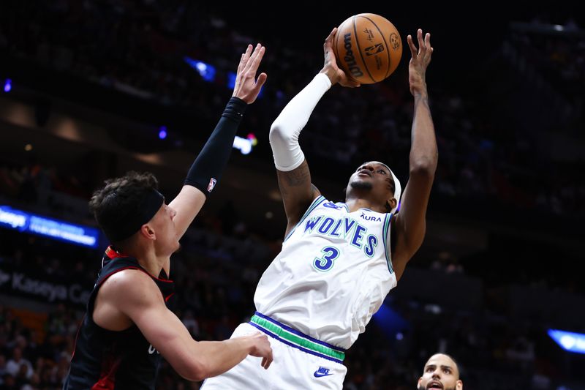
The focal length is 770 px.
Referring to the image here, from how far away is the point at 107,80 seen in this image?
1700 cm

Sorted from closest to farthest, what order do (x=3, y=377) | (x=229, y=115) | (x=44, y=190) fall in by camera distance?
1. (x=229, y=115)
2. (x=3, y=377)
3. (x=44, y=190)

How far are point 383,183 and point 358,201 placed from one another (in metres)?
0.20

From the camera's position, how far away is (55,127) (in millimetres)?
18266

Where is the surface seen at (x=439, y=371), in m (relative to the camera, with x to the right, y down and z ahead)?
(1.04, 1.24, 5.46)

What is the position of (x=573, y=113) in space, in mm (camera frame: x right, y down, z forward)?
(8584, -2500, 23641)

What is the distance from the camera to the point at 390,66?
486 cm

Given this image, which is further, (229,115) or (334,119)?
(334,119)

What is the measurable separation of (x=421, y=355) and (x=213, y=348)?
15483mm

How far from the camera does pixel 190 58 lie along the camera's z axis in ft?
62.3

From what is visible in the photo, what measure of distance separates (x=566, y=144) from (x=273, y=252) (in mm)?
11226

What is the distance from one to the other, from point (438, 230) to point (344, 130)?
4.56m

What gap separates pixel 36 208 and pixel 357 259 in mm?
12955

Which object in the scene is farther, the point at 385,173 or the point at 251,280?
the point at 251,280

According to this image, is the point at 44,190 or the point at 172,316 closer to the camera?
the point at 172,316

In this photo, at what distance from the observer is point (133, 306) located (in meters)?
2.76

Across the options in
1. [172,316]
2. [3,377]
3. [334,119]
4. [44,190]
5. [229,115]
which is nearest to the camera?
[172,316]

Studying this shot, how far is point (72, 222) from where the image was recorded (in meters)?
15.9

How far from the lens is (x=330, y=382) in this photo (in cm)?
381

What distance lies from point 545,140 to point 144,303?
2358 cm

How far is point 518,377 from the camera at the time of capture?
17.1m

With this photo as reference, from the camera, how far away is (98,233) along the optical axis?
52.9 ft

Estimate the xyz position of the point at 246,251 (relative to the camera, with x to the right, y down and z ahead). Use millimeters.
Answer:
(-1099, 1333, 18328)
